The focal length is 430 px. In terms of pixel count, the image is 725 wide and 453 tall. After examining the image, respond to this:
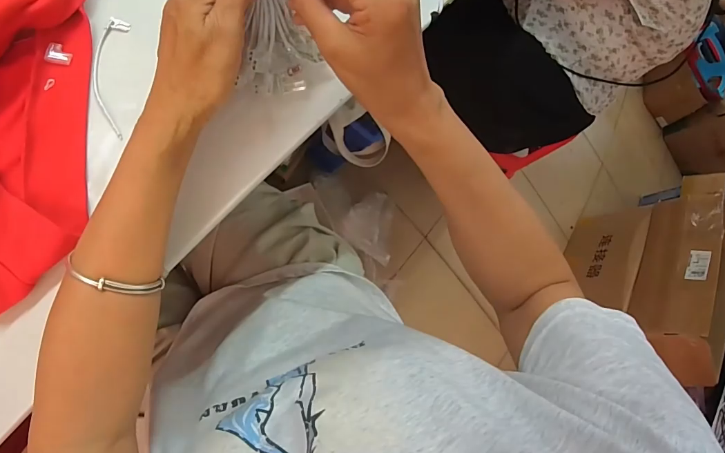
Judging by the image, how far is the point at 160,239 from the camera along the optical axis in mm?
234

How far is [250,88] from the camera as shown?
0.300 meters

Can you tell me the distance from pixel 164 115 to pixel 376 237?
97.1 centimetres

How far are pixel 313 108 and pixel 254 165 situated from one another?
68 millimetres

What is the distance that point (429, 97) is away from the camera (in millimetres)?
273

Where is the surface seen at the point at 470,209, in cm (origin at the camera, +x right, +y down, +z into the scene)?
(7.9, -1.3, 30.1)

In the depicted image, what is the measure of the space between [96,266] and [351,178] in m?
0.958

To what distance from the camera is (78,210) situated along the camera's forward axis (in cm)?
24.9

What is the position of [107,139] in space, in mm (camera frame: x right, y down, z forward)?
(-184, -67, 266)

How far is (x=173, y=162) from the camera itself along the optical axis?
0.748 feet

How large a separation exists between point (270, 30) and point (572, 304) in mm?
300

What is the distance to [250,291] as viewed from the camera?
49.7cm

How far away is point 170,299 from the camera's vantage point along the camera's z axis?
20.48 inches

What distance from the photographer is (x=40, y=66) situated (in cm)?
23.8

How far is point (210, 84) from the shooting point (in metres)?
0.224

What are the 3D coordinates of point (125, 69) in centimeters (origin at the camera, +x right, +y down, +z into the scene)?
(-17.7, -12.6, 27.7)
